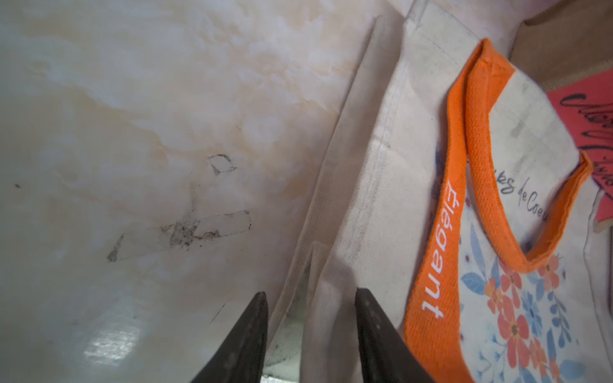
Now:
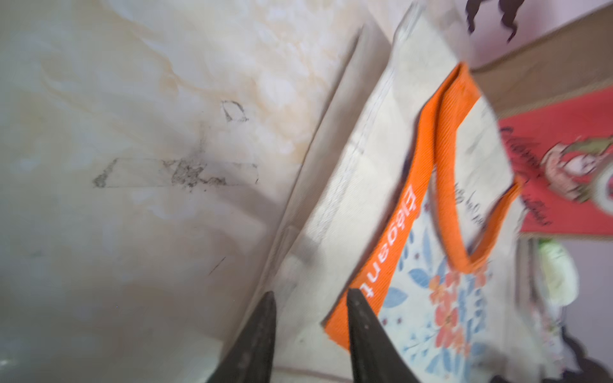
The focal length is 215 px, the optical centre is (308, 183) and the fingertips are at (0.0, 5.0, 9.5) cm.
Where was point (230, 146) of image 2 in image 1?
[220, 198]
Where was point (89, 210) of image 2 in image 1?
[106, 282]
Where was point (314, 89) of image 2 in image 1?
[305, 115]
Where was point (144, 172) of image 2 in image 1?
[146, 241]
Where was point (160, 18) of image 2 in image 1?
[144, 98]
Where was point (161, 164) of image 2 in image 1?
[159, 230]
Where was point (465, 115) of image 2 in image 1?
[498, 93]
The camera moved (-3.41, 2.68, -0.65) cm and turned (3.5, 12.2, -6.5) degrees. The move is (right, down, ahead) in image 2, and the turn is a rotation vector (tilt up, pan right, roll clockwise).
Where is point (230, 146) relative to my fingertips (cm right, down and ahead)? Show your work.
In image 1: (220, 198)
Lens distortion: small
With the camera's turn undone = (220, 198) rotated by (-3.5, -12.2, 6.5) degrees = (158, 200)
Disparity in x = 158 - 230 = -72 px
Pixels from centre = 158 - 308 = -150 px
Depth = (focal length * move right - pixels from centre * move ahead) / disparity = (215 * (-3.41) - (-150) * (-0.65)) / (-72) = (-733.15 - 97.5) / (-72) = -830.65 / (-72) = 11.5 cm
Right of the camera = (x - centre x) * depth / focal length = (230 - 308) * 11.5 / 215 = -4.2 cm
Down from the camera = (y - centre y) * depth / focal length = (146 - 183) * 11.5 / 215 = -2.0 cm
From the fingertips = (right, down, depth) - fingertips = (-4.2, -2.0, 11.5) - (0.0, 5.0, 9.5) = (-4.2, -7.0, 2.0) cm
Between the fingers? no
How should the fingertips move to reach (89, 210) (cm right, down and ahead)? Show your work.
In image 1: (106, 282)
Lens distortion: small
With the camera's turn undone = (106, 282) rotated by (-3.5, -12.2, 6.5) degrees = (-30, 296)
Disparity in x = -30 - 89 = -119 px
Pixels from centre = -30 - 308 = -338 px
Depth = (focal length * move right - pixels from centre * move ahead) / disparity = (215 * (-3.41) - (-338) * (-0.65)) / (-119) = (-733.15 - 219.7) / (-119) = -952.85 / (-119) = 8.0 cm
Right of the camera = (x - centre x) * depth / focal length = (89 - 308) * 8.0 / 215 = -8.1 cm
Down from the camera = (y - centre y) * depth / focal length = (210 - 183) * 8.0 / 215 = 1.0 cm
From the fingertips = (right, down, depth) - fingertips = (-8.1, 1.0, 8.0) - (0.0, 5.0, 9.5) = (-8.1, -4.0, -1.5) cm
Between the fingers? no
